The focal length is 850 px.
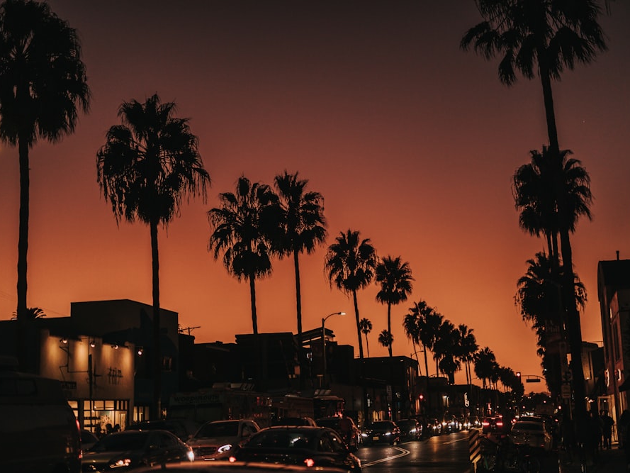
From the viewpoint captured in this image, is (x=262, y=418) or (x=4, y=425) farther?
(x=262, y=418)

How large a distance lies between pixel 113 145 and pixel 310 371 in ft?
124

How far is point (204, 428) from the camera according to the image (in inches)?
1060

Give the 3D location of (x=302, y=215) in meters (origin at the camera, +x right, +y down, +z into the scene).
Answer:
(-0.82, -1.39, 57.92)

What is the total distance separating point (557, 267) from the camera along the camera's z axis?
50.8 meters

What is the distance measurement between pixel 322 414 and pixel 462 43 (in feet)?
83.1

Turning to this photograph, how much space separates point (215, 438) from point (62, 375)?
76.7ft

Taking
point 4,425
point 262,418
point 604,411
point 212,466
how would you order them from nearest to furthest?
point 212,466, point 4,425, point 262,418, point 604,411

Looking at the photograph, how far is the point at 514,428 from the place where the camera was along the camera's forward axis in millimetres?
31827

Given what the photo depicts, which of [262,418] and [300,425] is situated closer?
[300,425]

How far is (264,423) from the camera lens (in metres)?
39.5

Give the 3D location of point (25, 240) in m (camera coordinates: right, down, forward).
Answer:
(-9.47, 0.14, 28.04)

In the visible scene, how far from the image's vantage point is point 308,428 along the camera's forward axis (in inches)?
679

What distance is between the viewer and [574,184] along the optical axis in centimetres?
4753

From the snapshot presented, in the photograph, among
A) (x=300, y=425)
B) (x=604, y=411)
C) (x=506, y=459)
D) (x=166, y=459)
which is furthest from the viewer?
(x=604, y=411)

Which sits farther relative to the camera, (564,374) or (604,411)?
(604,411)

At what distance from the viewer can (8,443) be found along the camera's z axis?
44.2 ft

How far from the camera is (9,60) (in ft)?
92.6

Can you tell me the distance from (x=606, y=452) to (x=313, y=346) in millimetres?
30990

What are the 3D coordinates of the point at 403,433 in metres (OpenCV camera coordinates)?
(6.42, 14.28, 61.85)

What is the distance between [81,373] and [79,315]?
14219 millimetres

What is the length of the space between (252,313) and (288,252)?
18.5 feet

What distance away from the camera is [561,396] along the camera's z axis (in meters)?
36.9
